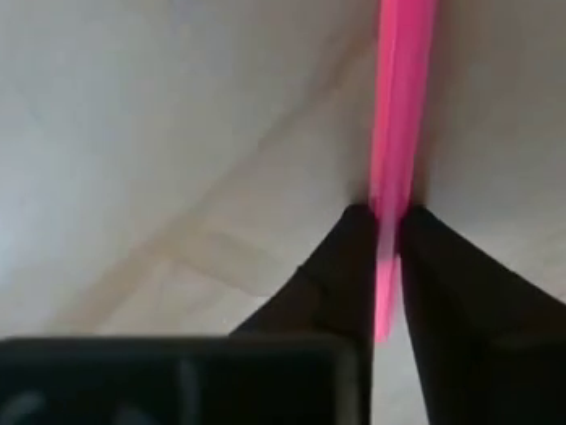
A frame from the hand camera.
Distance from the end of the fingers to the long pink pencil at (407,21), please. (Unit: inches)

About 2.1 inches from the long pink pencil at (407,21).

